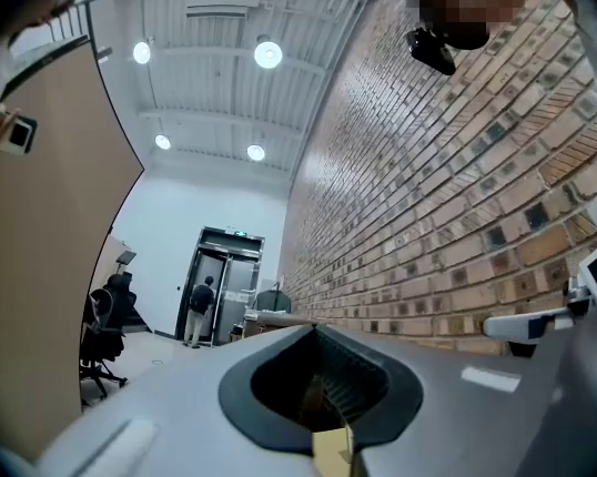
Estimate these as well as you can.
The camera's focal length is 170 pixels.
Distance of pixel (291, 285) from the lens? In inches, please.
I'd say 92 in.
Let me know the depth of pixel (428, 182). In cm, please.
46 cm.
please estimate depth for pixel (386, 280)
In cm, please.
Somewhere near 58 cm.
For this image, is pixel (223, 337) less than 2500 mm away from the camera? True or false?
false
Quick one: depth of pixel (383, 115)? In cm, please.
Looks like 78 cm.
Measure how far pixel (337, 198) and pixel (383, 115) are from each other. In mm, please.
Just about 642 mm.
